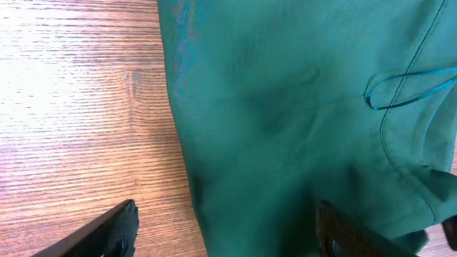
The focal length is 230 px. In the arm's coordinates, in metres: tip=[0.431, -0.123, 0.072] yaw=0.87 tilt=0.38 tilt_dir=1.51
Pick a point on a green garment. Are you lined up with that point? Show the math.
Green garment: at (273, 61)
Spot straight below the gripper: (193, 150)
Error right in the image ≈ 0.061 m
Error up in the image ≈ 0.064 m
Image right, in the arm's axes = (cos(yaw), sin(yaw)) = (cos(0.87), sin(0.87)) = (0.645, 0.764)
Image up, in the arm's axes = (-sin(yaw), cos(yaw)) = (-0.764, 0.645)
Move = error right × image right + error up × image up = 0.061 × (0.645, 0.764) + 0.064 × (-0.764, 0.645) = (-0.010, 0.088) m
New position = tip + move = (0.431, -0.123) + (-0.010, 0.088) = (0.421, -0.035) m
Distance to move = √((-0.010)² + 0.088²) = 0.089 m
Lined up (within 0.02 m)? 0.089 ≥ 0.02, so no
